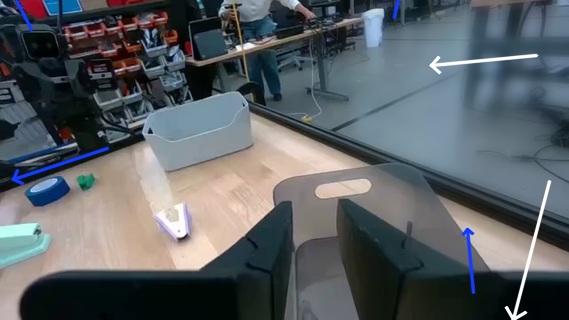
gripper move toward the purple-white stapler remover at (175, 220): left 15.6 cm, down 15.0 cm and forward 23.1 cm
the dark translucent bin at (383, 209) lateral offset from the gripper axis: right 7.8 cm
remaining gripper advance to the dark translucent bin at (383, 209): 13.5 cm
